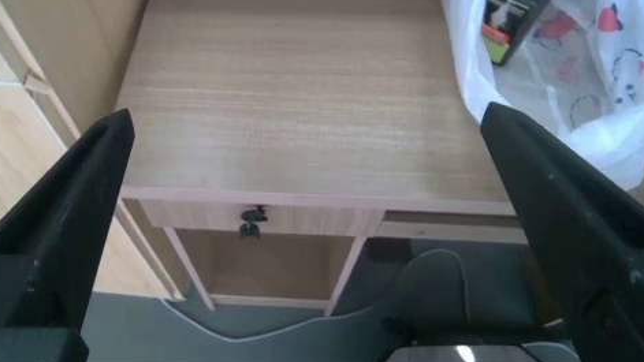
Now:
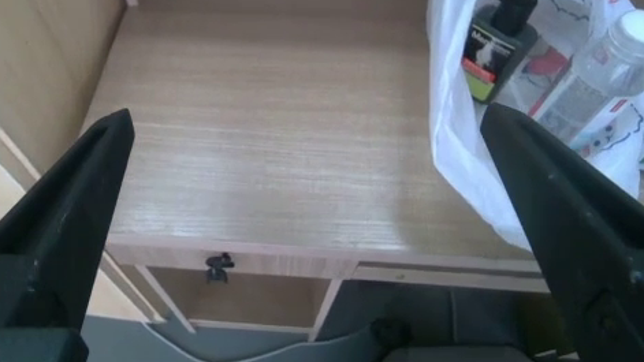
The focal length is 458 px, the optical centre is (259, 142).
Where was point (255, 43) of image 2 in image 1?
[278, 14]
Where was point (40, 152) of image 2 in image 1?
[81, 114]
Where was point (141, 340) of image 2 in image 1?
[161, 319]
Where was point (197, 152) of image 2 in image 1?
[230, 113]
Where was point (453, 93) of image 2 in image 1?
[473, 48]
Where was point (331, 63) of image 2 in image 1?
[351, 32]
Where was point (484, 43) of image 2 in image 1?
[499, 5]
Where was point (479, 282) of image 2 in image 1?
[496, 235]
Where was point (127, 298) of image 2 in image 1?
[152, 271]
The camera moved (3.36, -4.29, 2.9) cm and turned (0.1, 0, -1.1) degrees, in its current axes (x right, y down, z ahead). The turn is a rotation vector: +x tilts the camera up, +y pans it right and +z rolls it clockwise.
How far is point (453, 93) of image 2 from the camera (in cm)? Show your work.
Match in image 1: (473, 48)
Lens distortion: small
Corrected for the turn = (473, 48) rotated by (-0.1, 0, 1.1) degrees = (475, 53)
Parallax in y = 53 - 93 = -40 px
Pixels from centre = 53 - 142 = -89 px
Depth = (focal length * move down - pixels from centre * move ahead) / parallax = (458 * (-4.29) - (-89) * 2.9) / (-40) = (-1964.82 - (-258.1)) / (-40) = -1706.72 / (-40) = 42.7 cm
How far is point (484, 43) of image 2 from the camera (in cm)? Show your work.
Match in image 1: (499, 5)
Lens distortion: small
Corrected for the turn = (499, 5) rotated by (-0.1, 0, 1.1) degrees = (501, 10)
Parallax in y = 10 - 43 = -33 px
Pixels from centre = 10 - 142 = -132 px
Depth = (focal length * move down - pixels from centre * move ahead) / parallax = (458 * (-4.29) - (-132) * 2.9) / (-33) = (-1964.82 - (-382.8)) / (-33) = -1582.02 / (-33) = 47.9 cm
